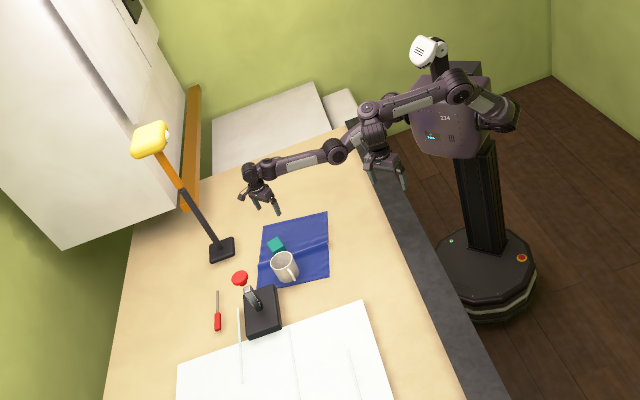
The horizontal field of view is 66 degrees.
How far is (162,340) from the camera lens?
6.830 feet

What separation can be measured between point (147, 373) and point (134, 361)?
10.6 cm

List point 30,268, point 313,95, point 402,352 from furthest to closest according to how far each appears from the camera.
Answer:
point 313,95 > point 30,268 > point 402,352

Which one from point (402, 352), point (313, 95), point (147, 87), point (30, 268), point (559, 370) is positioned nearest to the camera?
point (402, 352)

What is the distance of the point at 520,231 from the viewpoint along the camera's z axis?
2.921 m

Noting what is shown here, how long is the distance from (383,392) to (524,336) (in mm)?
1171

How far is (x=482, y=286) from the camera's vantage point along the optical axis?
95.39 inches

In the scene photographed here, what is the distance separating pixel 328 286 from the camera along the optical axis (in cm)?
201.4

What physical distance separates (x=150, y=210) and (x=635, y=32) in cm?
284.3

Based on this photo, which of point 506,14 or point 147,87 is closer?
point 147,87

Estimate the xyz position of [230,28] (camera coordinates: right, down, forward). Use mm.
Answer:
(-594, -1138, 3288)

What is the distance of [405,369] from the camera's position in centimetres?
164.9

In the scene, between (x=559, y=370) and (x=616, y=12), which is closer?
(x=559, y=370)

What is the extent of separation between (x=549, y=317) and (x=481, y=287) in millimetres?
397

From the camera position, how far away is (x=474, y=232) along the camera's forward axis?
8.220ft

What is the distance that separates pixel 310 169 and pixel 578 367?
1587 millimetres

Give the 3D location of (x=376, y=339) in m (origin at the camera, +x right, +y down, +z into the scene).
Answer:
(0.201, 0.497, 1.766)

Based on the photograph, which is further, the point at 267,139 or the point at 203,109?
the point at 203,109

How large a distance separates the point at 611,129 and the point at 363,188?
1.996 metres

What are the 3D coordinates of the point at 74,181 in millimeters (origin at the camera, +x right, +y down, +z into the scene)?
(-1144, -86, 2309)

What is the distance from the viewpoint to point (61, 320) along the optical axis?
8.262ft

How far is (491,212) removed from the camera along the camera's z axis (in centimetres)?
233.6

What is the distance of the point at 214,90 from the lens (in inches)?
138.99
